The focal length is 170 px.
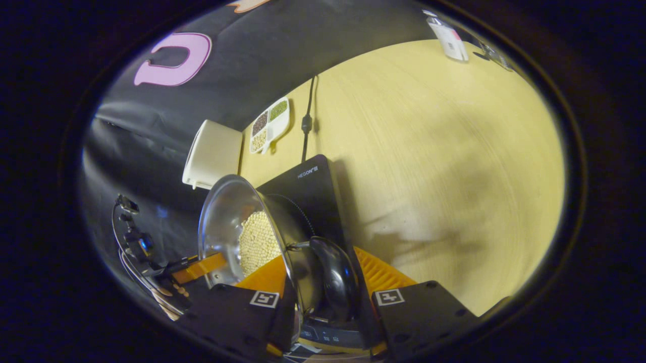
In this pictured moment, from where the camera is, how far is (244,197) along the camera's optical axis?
227 millimetres

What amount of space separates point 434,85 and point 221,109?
566 millimetres

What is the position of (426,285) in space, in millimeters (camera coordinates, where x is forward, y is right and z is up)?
(60, 59, -65)

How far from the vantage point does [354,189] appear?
226 mm

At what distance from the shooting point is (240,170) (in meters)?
0.44

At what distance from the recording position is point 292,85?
1.261 feet

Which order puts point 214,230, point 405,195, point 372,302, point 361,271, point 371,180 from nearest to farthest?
point 372,302, point 361,271, point 405,195, point 371,180, point 214,230

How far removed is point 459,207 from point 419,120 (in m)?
0.15

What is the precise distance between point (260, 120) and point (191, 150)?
0.28 metres

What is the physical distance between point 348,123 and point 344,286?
0.26m

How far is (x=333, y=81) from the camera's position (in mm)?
317

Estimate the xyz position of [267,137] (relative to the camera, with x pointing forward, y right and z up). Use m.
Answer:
(0.370, -0.138, 0.137)

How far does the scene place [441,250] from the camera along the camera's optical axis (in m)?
0.14

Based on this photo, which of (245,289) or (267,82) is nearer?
(245,289)

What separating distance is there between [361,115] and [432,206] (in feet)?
0.65

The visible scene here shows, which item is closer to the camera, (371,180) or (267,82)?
(371,180)

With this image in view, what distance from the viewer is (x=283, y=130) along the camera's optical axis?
1.114 ft

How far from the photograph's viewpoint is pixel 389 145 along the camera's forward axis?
0.684 ft

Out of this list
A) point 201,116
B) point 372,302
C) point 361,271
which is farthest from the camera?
point 201,116

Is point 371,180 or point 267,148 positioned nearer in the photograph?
point 371,180

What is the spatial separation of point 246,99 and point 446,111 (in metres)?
0.51

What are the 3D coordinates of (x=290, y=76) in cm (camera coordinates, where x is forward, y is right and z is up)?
(34.9, -9.0, 35.0)

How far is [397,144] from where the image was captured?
0.20 metres
